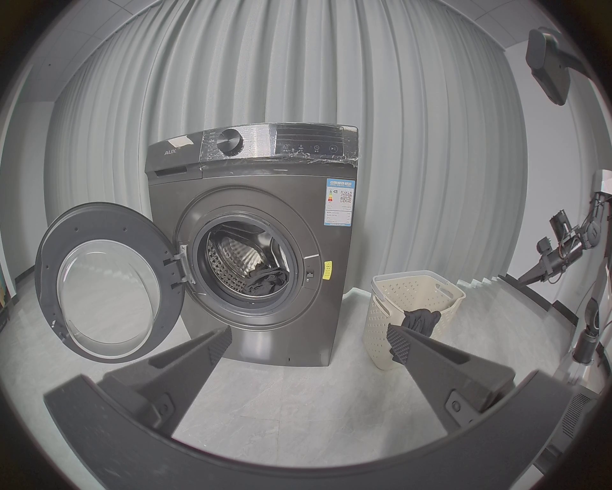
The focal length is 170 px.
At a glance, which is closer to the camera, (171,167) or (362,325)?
(171,167)

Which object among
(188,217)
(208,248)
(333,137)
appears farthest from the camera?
(208,248)

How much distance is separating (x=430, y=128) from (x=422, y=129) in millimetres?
77

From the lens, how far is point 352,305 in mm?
1010

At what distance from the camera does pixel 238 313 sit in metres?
0.499

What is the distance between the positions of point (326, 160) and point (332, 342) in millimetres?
569

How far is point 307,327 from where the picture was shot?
19.98 inches

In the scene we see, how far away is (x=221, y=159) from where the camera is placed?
13.23 inches

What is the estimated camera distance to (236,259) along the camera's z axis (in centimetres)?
70.0

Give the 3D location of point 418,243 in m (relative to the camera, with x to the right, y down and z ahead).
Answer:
(0.787, -0.006, 1.016)

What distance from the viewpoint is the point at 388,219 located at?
3.073 feet

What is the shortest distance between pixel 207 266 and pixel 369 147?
3.268 ft

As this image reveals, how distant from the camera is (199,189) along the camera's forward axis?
369 millimetres

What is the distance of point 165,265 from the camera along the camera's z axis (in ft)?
1.245

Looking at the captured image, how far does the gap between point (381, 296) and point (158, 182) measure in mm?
811

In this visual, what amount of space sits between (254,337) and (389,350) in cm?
50.2

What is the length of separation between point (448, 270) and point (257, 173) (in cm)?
154.4

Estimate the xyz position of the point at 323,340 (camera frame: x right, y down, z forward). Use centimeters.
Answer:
(6.3, 33.8, 53.0)

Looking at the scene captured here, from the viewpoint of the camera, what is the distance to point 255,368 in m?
0.578

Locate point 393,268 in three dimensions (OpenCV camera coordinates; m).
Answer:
(0.609, 0.168, 1.060)

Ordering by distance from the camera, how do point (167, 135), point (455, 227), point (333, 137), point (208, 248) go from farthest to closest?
1. point (455, 227)
2. point (167, 135)
3. point (208, 248)
4. point (333, 137)

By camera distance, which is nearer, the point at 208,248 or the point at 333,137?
the point at 333,137
